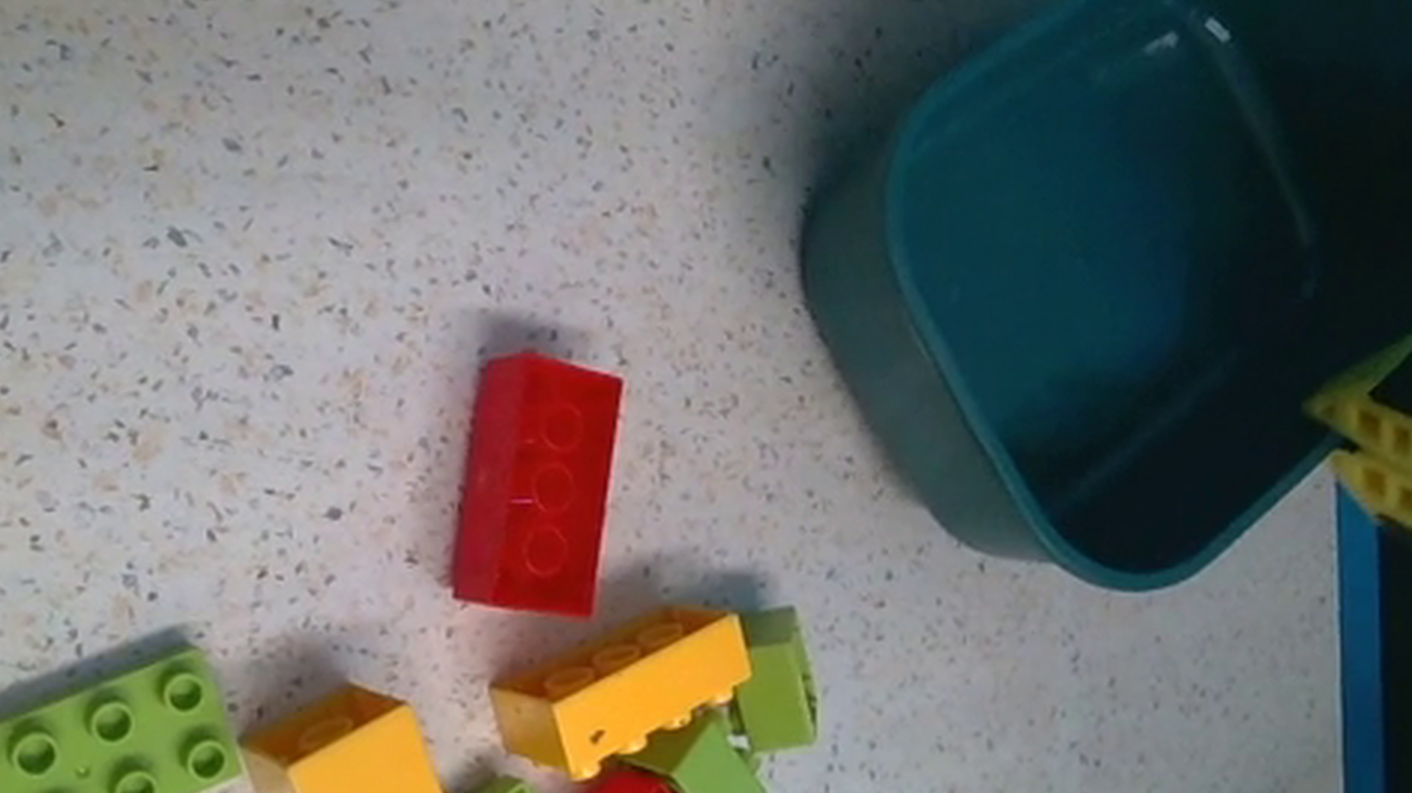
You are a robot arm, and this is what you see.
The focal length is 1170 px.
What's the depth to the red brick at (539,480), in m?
The camera is 0.294 m from the red brick at (539,480).
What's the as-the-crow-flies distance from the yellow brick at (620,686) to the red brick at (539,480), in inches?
Roughly 2.2 in in a straight line.
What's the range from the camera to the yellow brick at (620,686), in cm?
About 29.7 cm from the camera.
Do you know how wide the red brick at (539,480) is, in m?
I'd estimate 0.037 m.
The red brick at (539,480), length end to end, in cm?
Approximately 6.4 cm.
